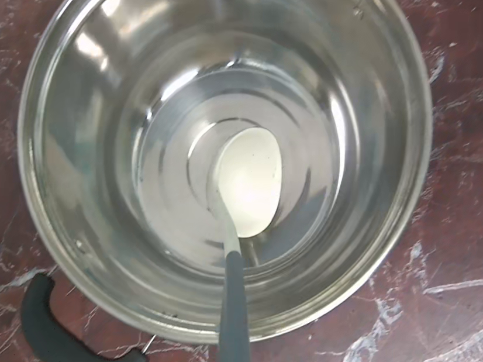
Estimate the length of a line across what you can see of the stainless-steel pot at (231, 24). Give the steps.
Physical size ≈ 25.9 cm
Opposite edges: (19, 142), (431, 114)
Apparent size = √((431 − 19)² + (142 − 114)²) = 413 px
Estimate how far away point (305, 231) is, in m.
0.347
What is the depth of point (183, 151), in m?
0.366
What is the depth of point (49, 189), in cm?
26.2
